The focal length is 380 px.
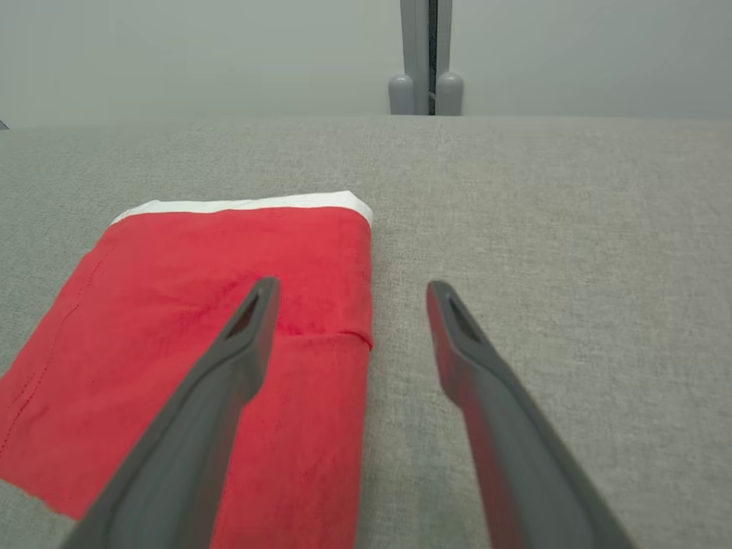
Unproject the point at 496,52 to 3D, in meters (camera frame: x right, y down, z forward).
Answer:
(0.172, -0.294, 0.489)

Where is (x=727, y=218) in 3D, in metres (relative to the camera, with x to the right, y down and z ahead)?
(0.206, -0.032, 0.208)

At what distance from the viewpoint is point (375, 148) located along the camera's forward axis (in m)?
0.288

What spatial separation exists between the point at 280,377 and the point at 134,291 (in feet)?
0.274

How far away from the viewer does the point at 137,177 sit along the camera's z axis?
1.000 ft

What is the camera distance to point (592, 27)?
436 mm

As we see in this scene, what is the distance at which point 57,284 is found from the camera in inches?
9.60

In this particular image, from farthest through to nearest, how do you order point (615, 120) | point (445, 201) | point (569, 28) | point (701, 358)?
point (569, 28) → point (615, 120) → point (445, 201) → point (701, 358)

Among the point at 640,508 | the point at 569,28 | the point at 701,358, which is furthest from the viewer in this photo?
the point at 569,28

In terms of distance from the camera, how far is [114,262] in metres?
0.183

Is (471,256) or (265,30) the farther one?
(265,30)

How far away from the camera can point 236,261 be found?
0.572 feet

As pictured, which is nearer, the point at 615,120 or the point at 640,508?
the point at 640,508

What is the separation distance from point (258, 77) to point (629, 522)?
67.0 cm

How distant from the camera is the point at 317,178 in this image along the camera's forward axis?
270mm

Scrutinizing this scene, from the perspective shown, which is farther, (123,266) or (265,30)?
(265,30)

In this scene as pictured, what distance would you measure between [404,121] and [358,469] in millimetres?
266

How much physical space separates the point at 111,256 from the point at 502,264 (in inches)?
8.11

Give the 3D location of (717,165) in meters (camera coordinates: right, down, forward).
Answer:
(0.226, -0.070, 0.234)

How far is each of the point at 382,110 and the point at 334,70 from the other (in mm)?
94

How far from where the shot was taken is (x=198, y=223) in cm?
18.9

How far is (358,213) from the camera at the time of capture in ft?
0.633
